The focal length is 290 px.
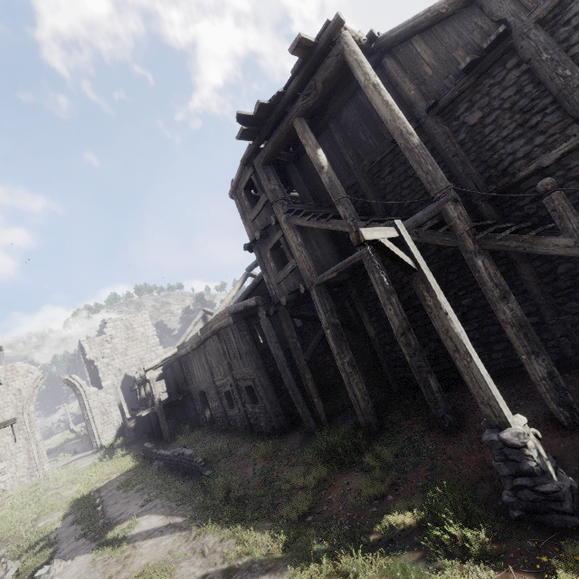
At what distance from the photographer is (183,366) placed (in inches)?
789

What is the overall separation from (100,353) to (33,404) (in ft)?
29.8

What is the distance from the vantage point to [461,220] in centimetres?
624

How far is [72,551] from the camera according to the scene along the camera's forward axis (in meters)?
8.85

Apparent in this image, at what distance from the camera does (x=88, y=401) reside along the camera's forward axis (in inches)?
1006

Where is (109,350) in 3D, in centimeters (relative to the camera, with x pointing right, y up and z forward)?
(-1751, -596, 2823)

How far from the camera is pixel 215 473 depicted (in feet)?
32.4

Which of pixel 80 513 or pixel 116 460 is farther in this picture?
pixel 116 460

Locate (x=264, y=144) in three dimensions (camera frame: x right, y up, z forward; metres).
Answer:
(-0.95, 5.56, 11.09)

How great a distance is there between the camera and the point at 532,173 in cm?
689

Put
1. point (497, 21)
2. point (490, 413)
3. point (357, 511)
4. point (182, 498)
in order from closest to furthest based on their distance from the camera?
point (490, 413)
point (357, 511)
point (497, 21)
point (182, 498)

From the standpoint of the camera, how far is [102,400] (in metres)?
26.4

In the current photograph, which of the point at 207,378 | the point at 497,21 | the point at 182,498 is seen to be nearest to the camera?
the point at 497,21

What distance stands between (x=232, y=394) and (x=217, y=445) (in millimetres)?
2433

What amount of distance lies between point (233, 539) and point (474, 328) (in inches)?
323

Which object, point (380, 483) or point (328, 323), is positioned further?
point (328, 323)

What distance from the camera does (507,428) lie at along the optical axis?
4258 millimetres

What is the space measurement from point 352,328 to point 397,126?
895 centimetres

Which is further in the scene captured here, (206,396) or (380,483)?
(206,396)

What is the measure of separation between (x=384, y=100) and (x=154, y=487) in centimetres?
1514

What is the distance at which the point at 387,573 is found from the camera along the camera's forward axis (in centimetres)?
422

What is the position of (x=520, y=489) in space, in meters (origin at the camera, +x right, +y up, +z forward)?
(3.31, -2.87, 4.14)

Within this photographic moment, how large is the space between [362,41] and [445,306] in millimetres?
8294
